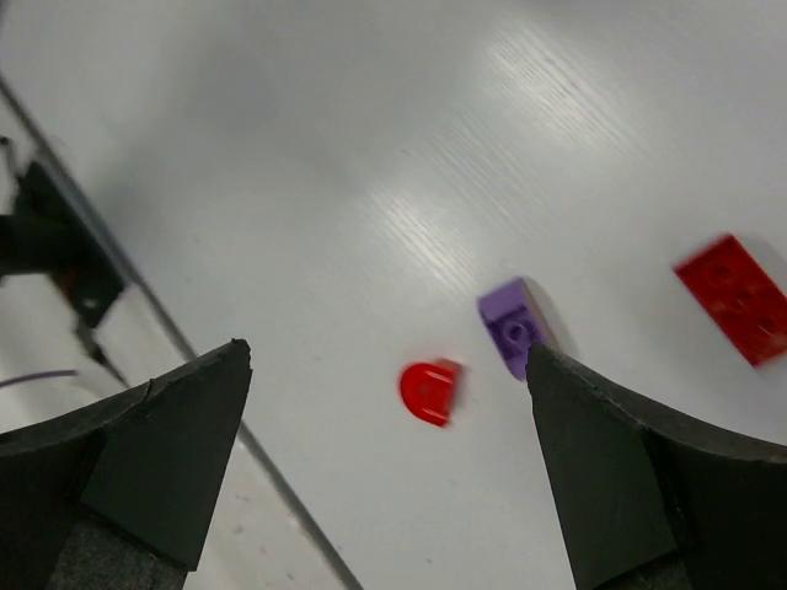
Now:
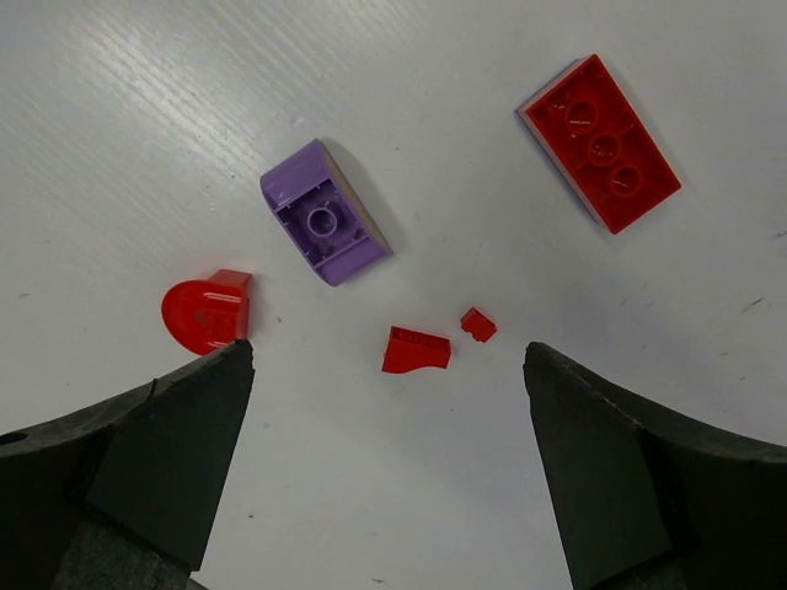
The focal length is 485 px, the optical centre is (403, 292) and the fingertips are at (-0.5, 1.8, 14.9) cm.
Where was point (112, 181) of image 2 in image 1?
[383, 292]
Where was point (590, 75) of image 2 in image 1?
[728, 247]
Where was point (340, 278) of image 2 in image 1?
[522, 374]
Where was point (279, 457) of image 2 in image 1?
[458, 513]
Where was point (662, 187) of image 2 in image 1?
out of view
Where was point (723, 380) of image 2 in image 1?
out of view
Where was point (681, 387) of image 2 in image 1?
out of view
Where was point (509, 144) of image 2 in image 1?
[667, 290]
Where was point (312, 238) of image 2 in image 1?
[507, 344]
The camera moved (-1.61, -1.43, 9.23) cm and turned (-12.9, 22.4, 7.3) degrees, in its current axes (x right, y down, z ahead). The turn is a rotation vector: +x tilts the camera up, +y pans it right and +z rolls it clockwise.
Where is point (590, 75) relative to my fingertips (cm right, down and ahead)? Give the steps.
Same point in image 1: (728, 247)
Lens distortion: small
Corrected for the turn = (728, 247) rotated by (12.9, -22.4, -7.3) degrees = (497, 122)
Shift in x = 497 - 590 = -93 px
Pixels from centre = 497 - 403 = 94 px
Depth = (focal length × move right - pixels from centre × move ahead) / shift = (485 × (-1.61) - 94 × 9.23) / (-93) = (-780.85 - 867.62) / (-93) = -1648.47 / (-93) = 17.7 cm
Right of the camera = (x - centre x) × depth / focal length = (590 - 403) × 17.7 / 485 = 6.8 cm
Down from the camera = (y - centre y) × depth / focal length = (75 - 292) × 17.7 / 485 = -7.9 cm
Offset = (right, down, depth) - fingertips = (6.8, -7.9, 17.7) - (-0.5, 1.8, 14.9) = (7.3, -9.7, 2.8) cm
Would the fingertips close on that exact spot? no
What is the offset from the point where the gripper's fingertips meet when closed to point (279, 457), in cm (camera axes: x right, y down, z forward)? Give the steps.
Same point in image 1: (458, 513)
Lens distortion: small
Corrected for the turn = (458, 513) rotated by (12.9, -22.4, -7.3) degrees = (287, 398)
Shift in y = 398 - 457 = -59 px
Pixels from centre = 398 - 292 = 106 px
Depth = (focal length × move down - pixels from centre × move ahead) / shift = (485 × (-1.43) - 106 × 9.23) / (-59) = (-693.55 - 978.38) / (-59) = -1671.93 / (-59) = 28.3 cm
Right of the camera = (x - centre x) × depth / focal length = (279 - 403) × 28.3 / 485 = -7.2 cm
Down from the camera = (y - centre y) × depth / focal length = (457 - 292) × 28.3 / 485 = 9.6 cm
Offset = (right, down, depth) - fingertips = (-7.2, 9.6, 28.3) - (-0.5, 1.8, 14.9) = (-6.7, 7.8, 13.4) cm
Would the fingertips close on that exact spot? no
